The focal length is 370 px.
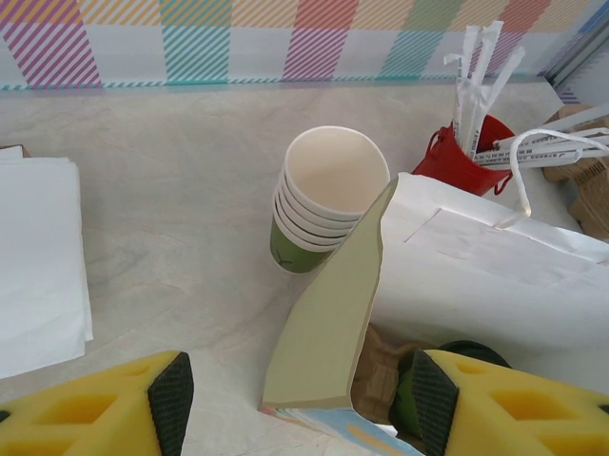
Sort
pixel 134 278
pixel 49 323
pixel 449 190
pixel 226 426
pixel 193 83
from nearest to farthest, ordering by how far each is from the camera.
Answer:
pixel 449 190, pixel 49 323, pixel 226 426, pixel 134 278, pixel 193 83

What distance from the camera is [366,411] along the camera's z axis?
34.9 centimetres

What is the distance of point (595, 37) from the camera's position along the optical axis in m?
0.694

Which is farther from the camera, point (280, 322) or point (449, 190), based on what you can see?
point (280, 322)

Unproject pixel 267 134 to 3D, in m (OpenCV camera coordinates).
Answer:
(-0.044, -0.133, 0.524)

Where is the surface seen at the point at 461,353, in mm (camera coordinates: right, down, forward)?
(133, 103, 305)

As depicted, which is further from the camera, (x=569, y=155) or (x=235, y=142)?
(x=235, y=142)

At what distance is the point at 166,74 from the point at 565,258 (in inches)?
20.68

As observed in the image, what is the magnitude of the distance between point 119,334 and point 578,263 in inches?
14.97

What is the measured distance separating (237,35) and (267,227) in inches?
10.68

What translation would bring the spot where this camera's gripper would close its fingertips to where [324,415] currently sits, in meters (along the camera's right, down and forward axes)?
(0.011, 0.051, 0.079)

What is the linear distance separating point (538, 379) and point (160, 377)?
7.4cm

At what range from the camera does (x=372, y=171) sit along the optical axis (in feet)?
1.064

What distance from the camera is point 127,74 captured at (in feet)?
1.685

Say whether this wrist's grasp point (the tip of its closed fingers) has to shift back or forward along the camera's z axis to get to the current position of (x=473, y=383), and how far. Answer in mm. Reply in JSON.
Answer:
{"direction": "back", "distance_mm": 22}

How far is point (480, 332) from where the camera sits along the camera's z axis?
0.323m

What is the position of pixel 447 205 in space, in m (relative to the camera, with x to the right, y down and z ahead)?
(0.078, -0.012, 0.195)

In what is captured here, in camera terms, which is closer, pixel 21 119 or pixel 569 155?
pixel 569 155

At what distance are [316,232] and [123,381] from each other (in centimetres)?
25.0

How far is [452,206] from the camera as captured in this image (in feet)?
0.638

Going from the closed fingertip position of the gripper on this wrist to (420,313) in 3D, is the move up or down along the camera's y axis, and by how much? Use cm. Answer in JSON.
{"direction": "down", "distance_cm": 3.9}

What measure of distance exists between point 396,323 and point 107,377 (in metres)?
0.317

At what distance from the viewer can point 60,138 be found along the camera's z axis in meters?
0.451

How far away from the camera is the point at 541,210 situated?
57.6 centimetres

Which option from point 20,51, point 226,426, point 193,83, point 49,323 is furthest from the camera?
point 193,83

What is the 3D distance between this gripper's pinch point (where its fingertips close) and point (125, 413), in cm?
4.3

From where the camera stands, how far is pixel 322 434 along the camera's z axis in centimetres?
36.5
